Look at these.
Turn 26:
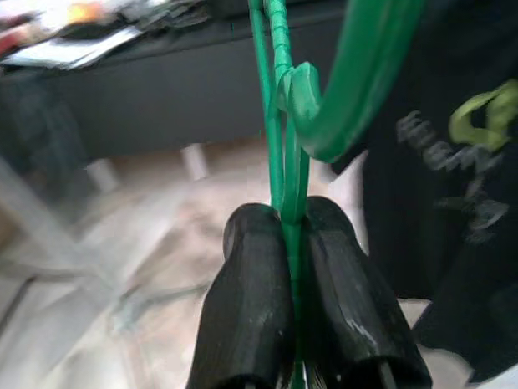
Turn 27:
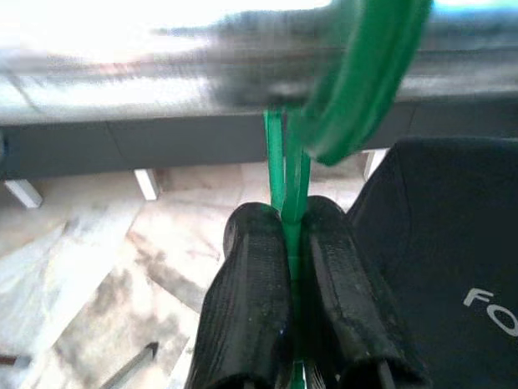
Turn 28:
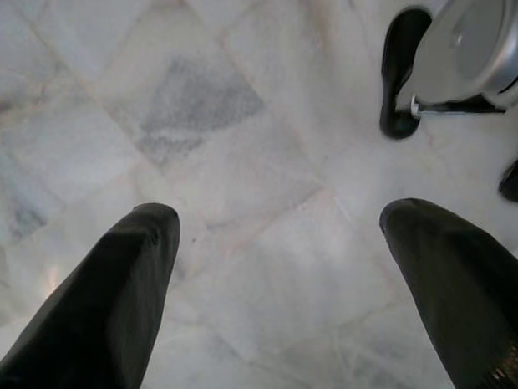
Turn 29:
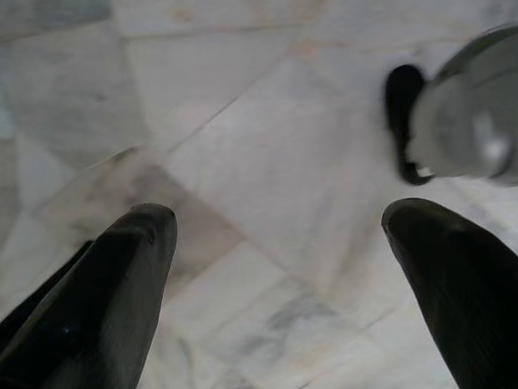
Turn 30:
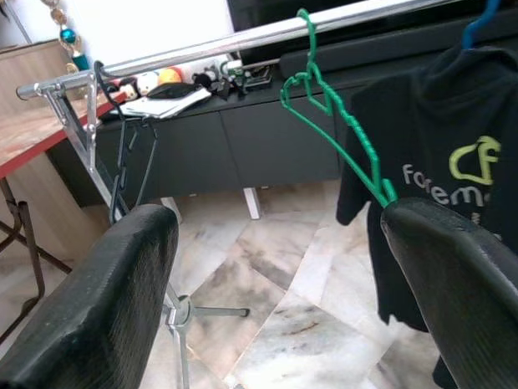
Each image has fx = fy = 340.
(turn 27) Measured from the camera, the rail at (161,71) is 2.3 in away.
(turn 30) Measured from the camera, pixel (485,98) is 13.8 in away.
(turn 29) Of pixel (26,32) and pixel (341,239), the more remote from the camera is pixel (26,32).
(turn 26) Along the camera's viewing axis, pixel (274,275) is 2.5 in out.
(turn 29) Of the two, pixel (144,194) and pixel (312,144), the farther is pixel (144,194).
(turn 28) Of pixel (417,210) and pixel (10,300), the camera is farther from pixel (10,300).
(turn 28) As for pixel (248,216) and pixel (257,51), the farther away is pixel (248,216).
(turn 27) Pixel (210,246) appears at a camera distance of 40.0 in.
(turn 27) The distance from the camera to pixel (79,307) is 35.7 in.
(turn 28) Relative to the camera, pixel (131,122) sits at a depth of 25.2 in.
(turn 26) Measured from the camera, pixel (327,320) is 2.4 in away.
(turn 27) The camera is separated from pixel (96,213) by 44.3 in.
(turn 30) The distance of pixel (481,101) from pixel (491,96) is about 0.4 in.
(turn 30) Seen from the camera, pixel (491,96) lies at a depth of 13.6 in.
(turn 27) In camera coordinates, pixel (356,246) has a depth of 2.7 in.
